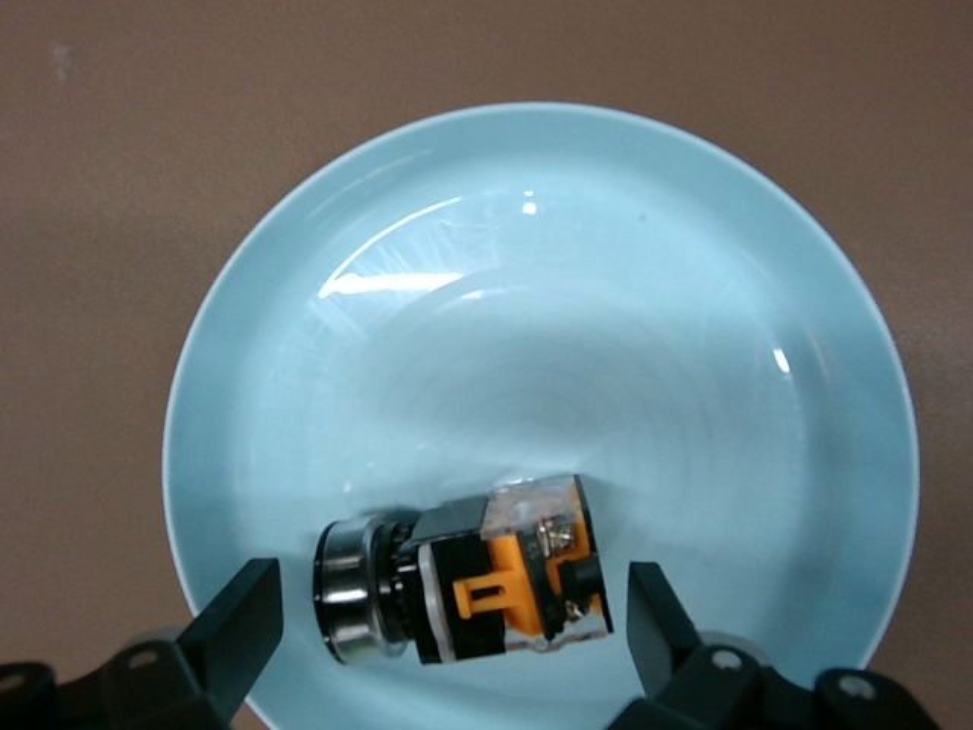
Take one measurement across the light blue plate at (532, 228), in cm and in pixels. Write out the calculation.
Real size ~ 17.9 cm
Edges: (166, 416), (914, 416)
Size in pixels = 914 - 166 = 748 px
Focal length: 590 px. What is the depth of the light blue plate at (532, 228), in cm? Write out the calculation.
Distance = focal length * real size / size in pixels = 590 * 17.9 / 748 = 14.1 cm
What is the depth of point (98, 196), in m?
0.161
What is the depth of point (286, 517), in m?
0.159
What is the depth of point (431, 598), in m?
0.132
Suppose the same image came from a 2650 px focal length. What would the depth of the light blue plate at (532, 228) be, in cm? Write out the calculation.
Distance = focal length * real size / size in pixels = 2650 * 17.9 / 748 = 63.4 cm
